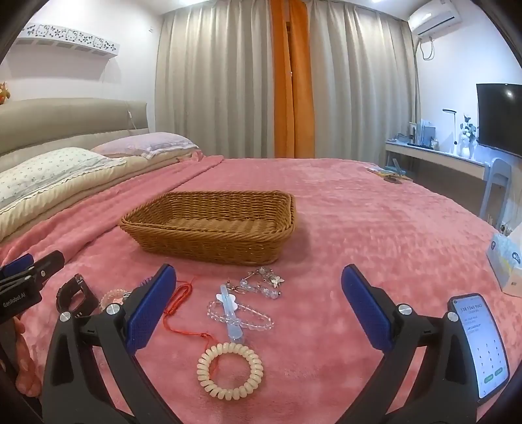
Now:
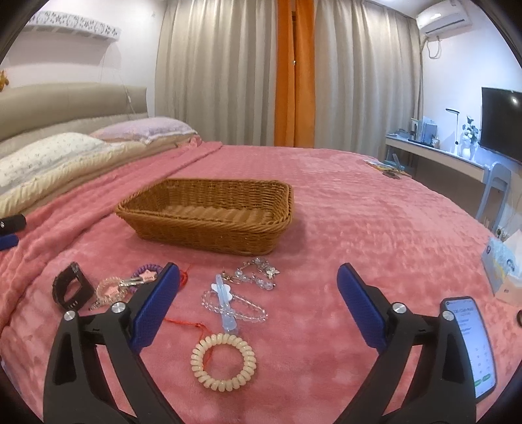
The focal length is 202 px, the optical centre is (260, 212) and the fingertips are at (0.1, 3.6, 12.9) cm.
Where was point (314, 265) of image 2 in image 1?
[318, 273]
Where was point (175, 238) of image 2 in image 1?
[179, 250]
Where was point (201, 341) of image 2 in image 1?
[207, 351]
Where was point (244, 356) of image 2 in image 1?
[251, 364]
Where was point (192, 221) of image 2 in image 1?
[196, 232]
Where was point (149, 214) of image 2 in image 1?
[152, 227]
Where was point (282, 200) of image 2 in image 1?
[284, 209]
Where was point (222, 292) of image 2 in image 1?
[227, 302]
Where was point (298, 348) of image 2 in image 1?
[305, 355]
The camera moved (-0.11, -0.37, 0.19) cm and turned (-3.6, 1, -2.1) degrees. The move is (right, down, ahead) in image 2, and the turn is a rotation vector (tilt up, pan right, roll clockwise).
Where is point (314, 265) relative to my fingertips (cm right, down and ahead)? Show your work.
In image 1: (318, 273)
Lens distortion: small
Corrected for the turn = (318, 273) rotated by (3.6, -1, 2.1) degrees = (311, 261)
Shift in y = 261 - 265 = -4 px, too small to triangulate
Depth ≈ 25.2 cm
Right of the camera ≈ 7.1 cm
Down from the camera ≈ 7.1 cm
From the fingertips = (right, down, depth) - fingertips = (7.1, 7.1, 25.2) - (0.1, 3.6, 12.9) = (7.0, 3.5, 12.3) cm
Between the fingers? no
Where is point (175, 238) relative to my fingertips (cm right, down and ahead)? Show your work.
In image 1: (179, 250)
Lens distortion: small
Corrected for the turn = (179, 250) rotated by (3.6, -1, 2.1) degrees = (175, 234)
Shift in y = 234 - 238 = -4 px, too small to triangulate
Depth ≈ 27.7 cm
Right of the camera ≈ -12.5 cm
Down from the camera ≈ 3.8 cm
From the fingertips = (right, down, depth) - fingertips = (-12.5, 3.8, 27.7) - (0.1, 3.6, 12.9) = (-12.6, 0.2, 14.8) cm
Between the fingers? no
